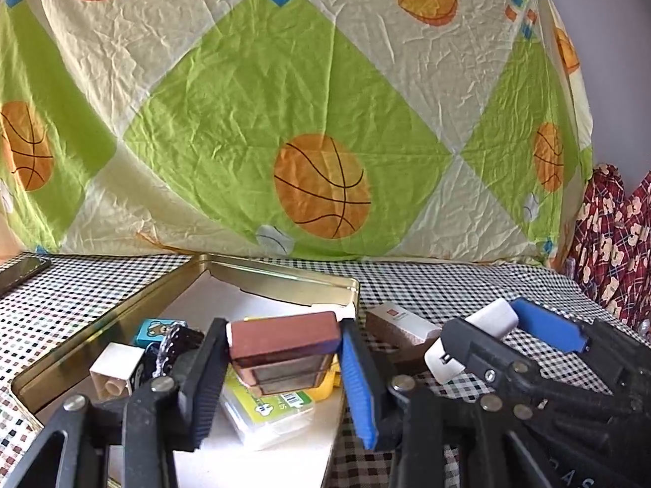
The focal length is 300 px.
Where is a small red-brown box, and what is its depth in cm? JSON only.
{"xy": [276, 354], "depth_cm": 10.3}
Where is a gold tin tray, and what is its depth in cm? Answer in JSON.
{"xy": [47, 379], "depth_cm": 15.3}
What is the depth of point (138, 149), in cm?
40.5
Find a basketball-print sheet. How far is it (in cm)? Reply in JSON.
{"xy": [340, 83], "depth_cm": 39.4}
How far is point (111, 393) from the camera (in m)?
0.174
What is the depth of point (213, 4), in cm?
33.1
